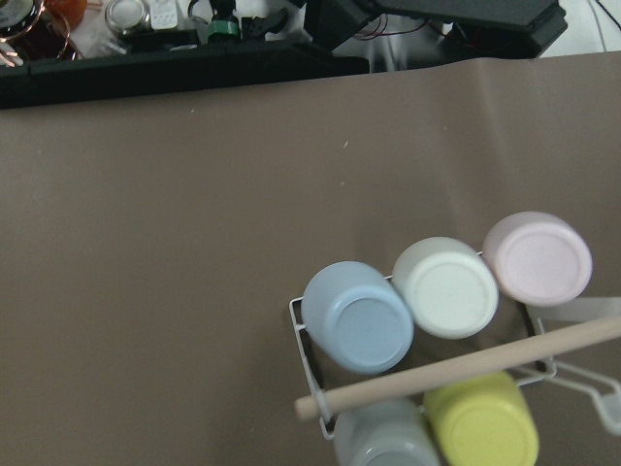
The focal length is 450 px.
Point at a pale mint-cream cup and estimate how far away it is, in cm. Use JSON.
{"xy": [446, 287], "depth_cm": 29.0}
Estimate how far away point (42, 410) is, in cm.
42.1
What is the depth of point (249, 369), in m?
0.430
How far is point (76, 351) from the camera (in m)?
0.430
